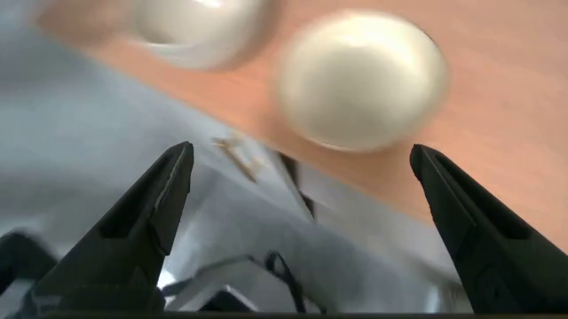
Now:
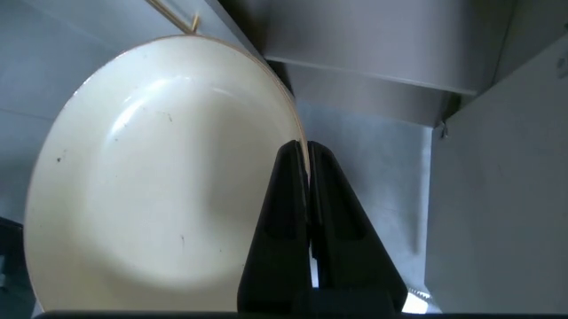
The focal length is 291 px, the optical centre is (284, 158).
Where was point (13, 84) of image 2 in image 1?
[100, 138]
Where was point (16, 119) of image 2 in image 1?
[87, 165]
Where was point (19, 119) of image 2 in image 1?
[89, 165]
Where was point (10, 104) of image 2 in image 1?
[89, 152]
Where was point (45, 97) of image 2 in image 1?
[117, 152]
